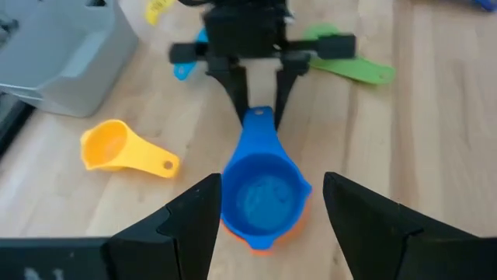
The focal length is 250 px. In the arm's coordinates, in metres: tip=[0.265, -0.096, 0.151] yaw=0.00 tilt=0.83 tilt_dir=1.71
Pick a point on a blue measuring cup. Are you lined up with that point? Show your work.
Blue measuring cup: pixel (266, 187)
Going straight down, the gripper lands at: (284, 225)
Gap right in the image ≈ -0.015 m
Gap up in the image ≈ 0.041 m
Image right, in the arm's axes = (cos(yaw), sin(yaw)) = (cos(0.00), sin(0.00)) = (1.000, 0.000)
Image up, in the arm's axes = (-sin(yaw), cos(yaw)) = (0.000, 1.000)
Move = gap right · image right + gap up · image up = -0.015 · (1.000, 0.000) + 0.041 · (0.000, 1.000) = (-0.015, 0.041) m
Goal = tip + move = (0.265, -0.096) + (-0.015, 0.041) = (0.250, -0.055) m
Distance to move = √((-0.015)² + 0.041²) = 0.044 m
Lined up (within 0.02 m)? 0.044 ≥ 0.02, so no
